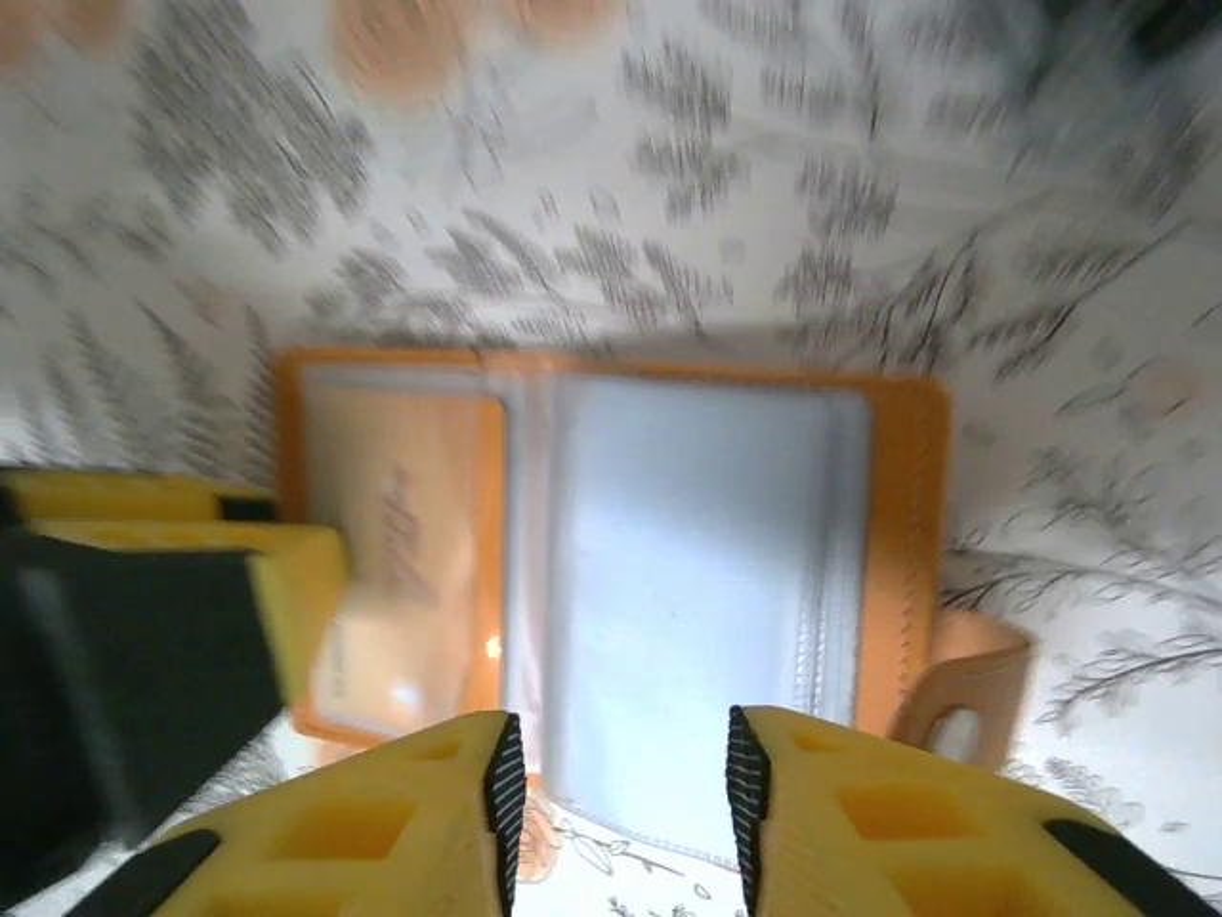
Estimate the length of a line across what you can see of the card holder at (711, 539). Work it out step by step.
Physical span ≈ 10.1 cm
Edge pixels: (633, 833), (662, 363)
Span in pixels = √((662 - 633)² + (833 - 363)²) = 471 px
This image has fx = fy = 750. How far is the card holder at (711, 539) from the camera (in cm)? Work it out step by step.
Depth = focal length × physical span / span in pixels = 750 × 10.1 / 471 = 16.1 cm
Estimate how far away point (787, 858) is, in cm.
7.0
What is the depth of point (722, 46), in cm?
14.3
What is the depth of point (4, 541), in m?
0.124
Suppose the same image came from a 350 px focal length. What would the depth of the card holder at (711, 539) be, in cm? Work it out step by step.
Depth = focal length × physical span / span in pixels = 350 × 10.1 / 471 = 7.5 cm
